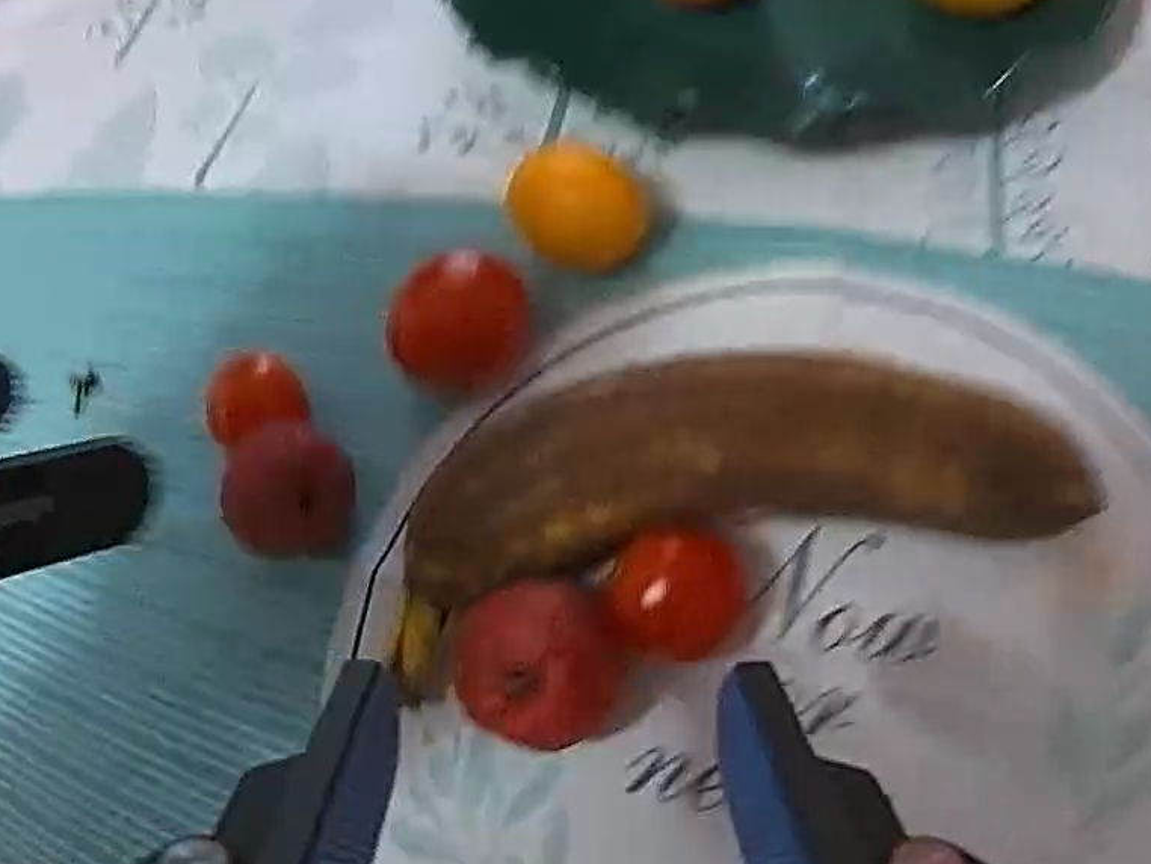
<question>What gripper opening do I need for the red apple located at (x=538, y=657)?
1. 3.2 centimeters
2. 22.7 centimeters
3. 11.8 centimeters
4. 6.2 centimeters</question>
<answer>1</answer>
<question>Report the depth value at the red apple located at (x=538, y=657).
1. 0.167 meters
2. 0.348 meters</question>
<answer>1</answer>
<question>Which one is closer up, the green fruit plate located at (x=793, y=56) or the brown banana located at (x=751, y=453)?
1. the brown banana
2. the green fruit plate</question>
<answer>1</answer>
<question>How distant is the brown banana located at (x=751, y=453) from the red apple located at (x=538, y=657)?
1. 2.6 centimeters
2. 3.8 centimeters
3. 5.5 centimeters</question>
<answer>3</answer>
